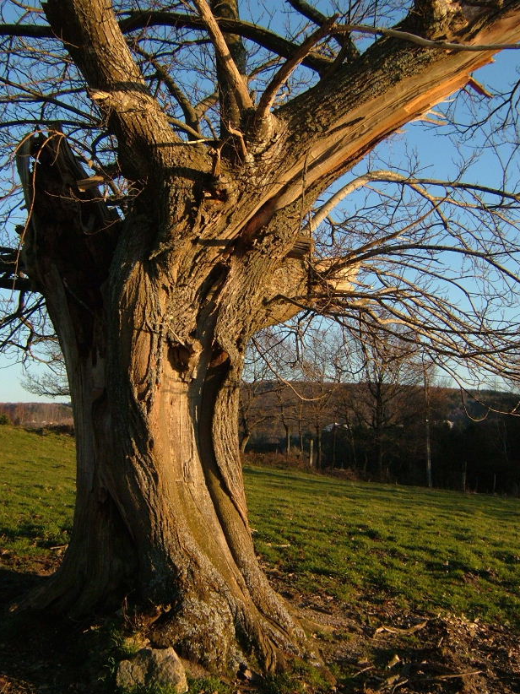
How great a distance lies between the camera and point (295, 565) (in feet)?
27.8

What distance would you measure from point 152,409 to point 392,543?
7208mm

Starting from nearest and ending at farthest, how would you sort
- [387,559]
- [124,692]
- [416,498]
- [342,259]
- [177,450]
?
1. [124,692]
2. [177,450]
3. [342,259]
4. [387,559]
5. [416,498]

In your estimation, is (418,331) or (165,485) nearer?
(165,485)

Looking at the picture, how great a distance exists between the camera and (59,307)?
5.26 meters

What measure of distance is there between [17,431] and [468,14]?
87.7 ft

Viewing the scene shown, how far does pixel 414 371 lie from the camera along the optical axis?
23.6 feet

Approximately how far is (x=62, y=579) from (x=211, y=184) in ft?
11.0

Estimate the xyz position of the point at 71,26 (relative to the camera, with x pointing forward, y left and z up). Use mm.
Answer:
(4604, 1405, 2385)

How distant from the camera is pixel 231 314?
5.16 meters

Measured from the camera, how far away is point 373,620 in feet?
20.6

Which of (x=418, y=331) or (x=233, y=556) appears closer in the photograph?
(x=233, y=556)

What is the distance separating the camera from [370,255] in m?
5.83

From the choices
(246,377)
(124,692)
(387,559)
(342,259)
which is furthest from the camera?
(246,377)

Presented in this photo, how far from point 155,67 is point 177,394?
12.2 feet

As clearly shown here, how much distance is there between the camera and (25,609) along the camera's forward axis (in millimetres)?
5126

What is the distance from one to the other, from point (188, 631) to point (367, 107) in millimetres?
4118

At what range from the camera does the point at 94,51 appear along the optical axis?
15.1 ft

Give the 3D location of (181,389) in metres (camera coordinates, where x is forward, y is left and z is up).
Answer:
(4.96, 0.61, -0.33)

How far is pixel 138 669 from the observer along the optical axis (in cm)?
411

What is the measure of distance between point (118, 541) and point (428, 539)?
774 cm

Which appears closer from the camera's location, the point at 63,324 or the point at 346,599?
the point at 63,324

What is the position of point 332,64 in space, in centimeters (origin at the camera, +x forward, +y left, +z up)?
(498, -58, 227)
